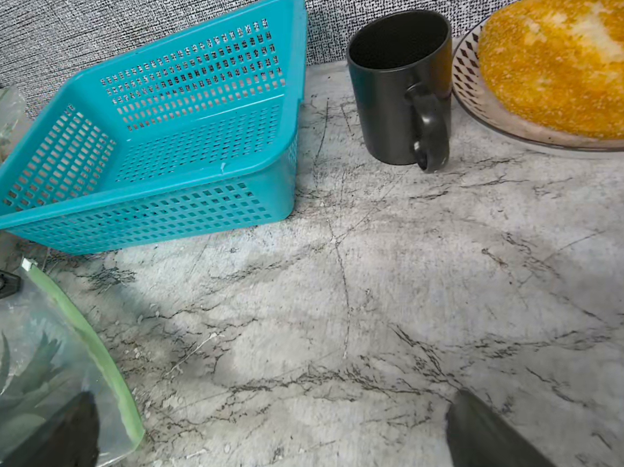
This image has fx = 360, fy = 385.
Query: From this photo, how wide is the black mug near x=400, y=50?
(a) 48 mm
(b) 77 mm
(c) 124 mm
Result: b
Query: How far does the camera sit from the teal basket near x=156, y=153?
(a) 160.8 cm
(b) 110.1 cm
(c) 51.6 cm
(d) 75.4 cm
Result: c
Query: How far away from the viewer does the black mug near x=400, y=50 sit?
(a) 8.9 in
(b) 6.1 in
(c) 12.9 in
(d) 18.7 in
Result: c
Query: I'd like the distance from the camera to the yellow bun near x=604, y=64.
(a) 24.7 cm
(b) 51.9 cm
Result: a
